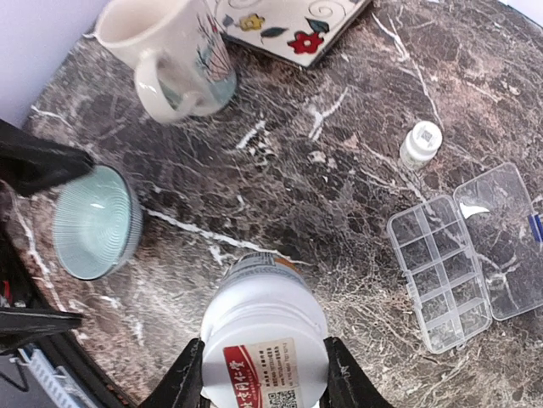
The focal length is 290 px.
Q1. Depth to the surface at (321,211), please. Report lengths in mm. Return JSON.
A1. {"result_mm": 255}

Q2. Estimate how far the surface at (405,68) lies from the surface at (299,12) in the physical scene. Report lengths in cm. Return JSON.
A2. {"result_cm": 14}

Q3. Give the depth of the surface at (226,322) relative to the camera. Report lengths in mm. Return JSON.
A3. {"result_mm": 80}

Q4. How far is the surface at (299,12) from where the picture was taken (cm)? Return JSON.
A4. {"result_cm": 30}

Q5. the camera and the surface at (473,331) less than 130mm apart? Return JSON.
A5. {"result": false}

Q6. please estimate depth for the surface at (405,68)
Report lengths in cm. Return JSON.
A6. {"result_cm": 26}

